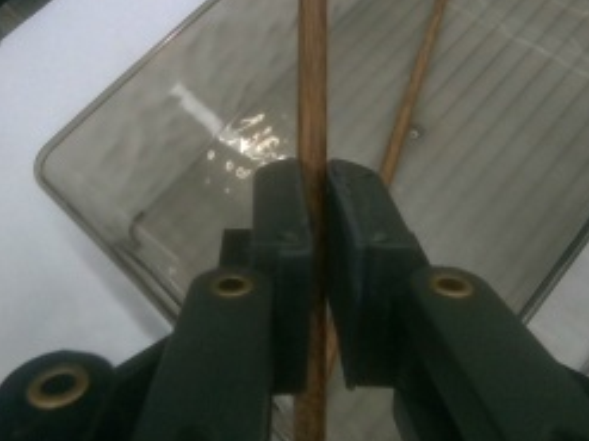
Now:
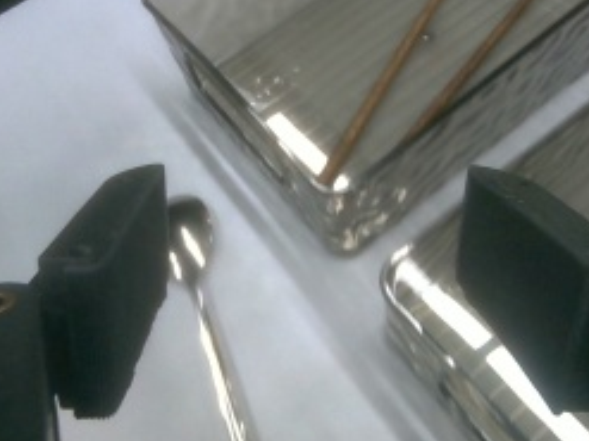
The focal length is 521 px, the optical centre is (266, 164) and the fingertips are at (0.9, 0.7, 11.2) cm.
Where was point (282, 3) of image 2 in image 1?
[227, 107]
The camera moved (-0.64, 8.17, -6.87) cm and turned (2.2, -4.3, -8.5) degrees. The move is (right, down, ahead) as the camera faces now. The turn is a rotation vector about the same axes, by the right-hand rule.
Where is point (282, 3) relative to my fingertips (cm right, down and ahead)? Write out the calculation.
Same point in image 1: (227, 107)
Lens distortion: small
Corrected for the turn = (227, 107) rotated by (-2.2, 4.3, 8.5) degrees = (273, 125)
Parallax in y = 125 - 3 = 122 px
Pixels from centre = 125 - 164 = -39 px
Depth = (focal length · move down - pixels from centre · move ahead) / parallax = (521 · 8.17 - (-39) · (-6.87)) / 122 = (4256.57 - 267.93) / 122 = 3988.64 / 122 = 32.7 cm
Right of the camera = (x - centre x) · depth / focal length = (282 - 266) · 32.7 / 521 = 1.0 cm
Down from the camera = (y - centre y) · depth / focal length = (3 - 164) · 32.7 / 521 = -10.1 cm
From the fingertips = (right, down, depth) - fingertips = (1.0, -10.1, 32.7) - (0.9, 0.7, 11.2) = (0.1, -10.8, 21.5) cm
Would the fingertips close on that exact spot? no
